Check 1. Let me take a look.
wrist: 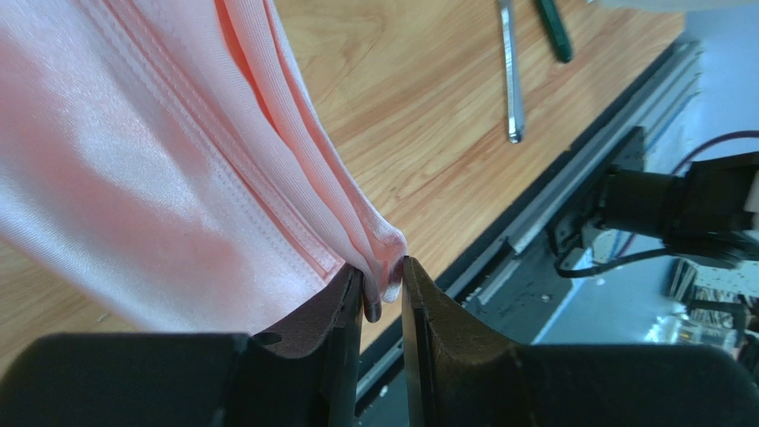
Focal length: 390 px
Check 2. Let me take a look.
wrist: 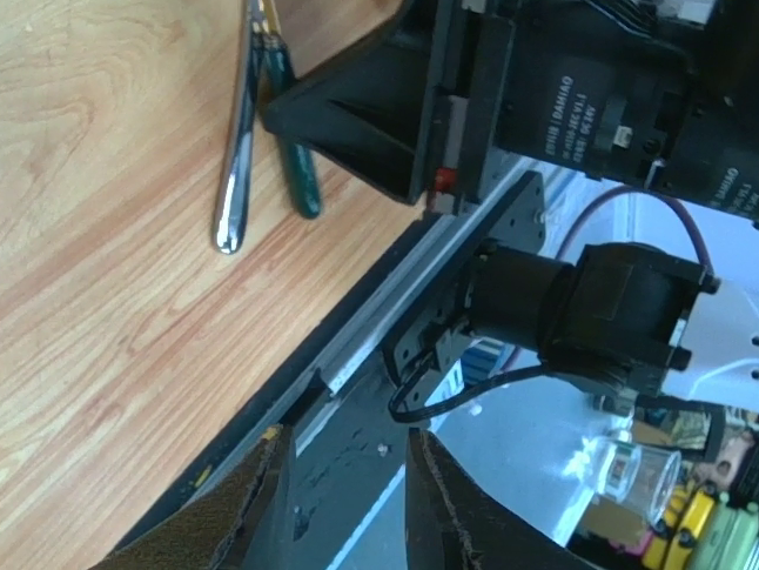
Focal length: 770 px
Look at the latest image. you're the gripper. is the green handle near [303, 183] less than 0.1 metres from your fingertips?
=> No
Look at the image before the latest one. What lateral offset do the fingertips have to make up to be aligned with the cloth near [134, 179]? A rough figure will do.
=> 0.09 metres left.
